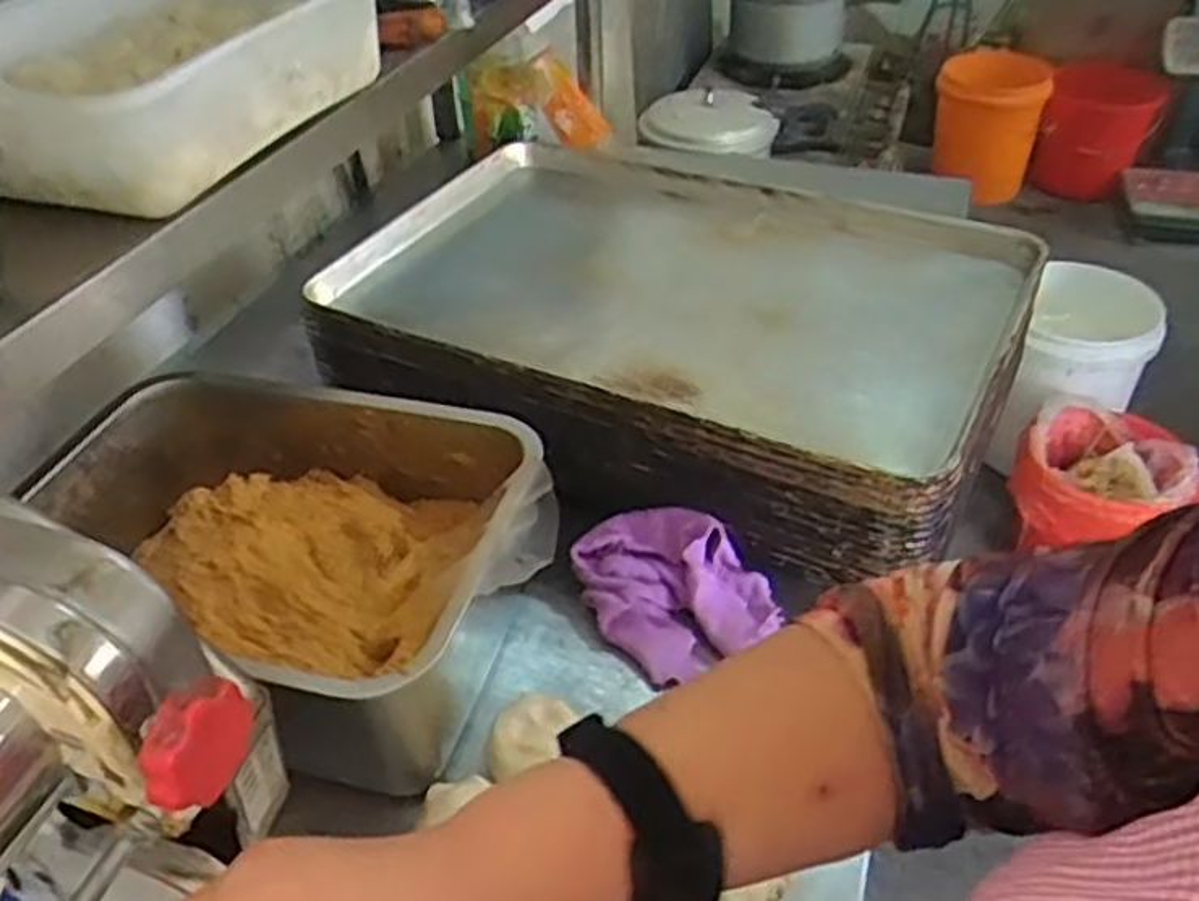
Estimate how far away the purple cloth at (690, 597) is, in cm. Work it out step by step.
Opposite edges: (616, 514), (702, 671)
Real size: about 14.0 cm
Size in pixels = sqrt((702 - 616)^2 + (671 - 514)^2) = 179 px
Focal length: about 1000 px
Depth = focal length * real size / size in pixels = 1000 * 14.0 / 179 = 78.2 cm
